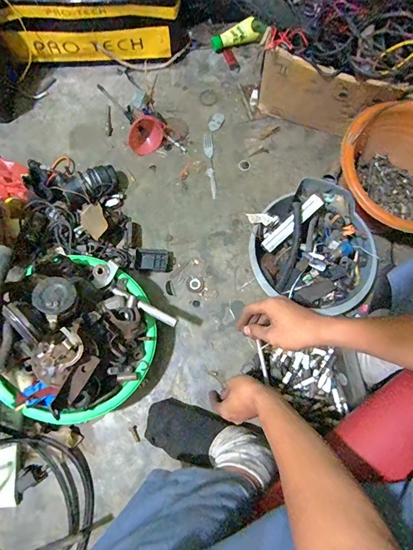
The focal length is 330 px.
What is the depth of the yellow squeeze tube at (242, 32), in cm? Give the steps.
Endpoints: (214, 51), (264, 23)
Physical span ≈ 14.1 cm
Span in pixels = √((264 - 214)² + (51 - 23)²) = 57 px
Depth = focal length · physical span / span in pixels = 330 · 14.1 / 57 = 81.6 cm
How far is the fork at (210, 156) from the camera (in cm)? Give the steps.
Endpoints: (207, 133), (214, 199)
Physical span ≈ 15.4 cm
Span in pixels = √((214 - 207)² + (199 - 133)²) = 66 px
Depth = focal length · physical span / span in pixels = 330 · 15.4 / 66 = 77.0 cm
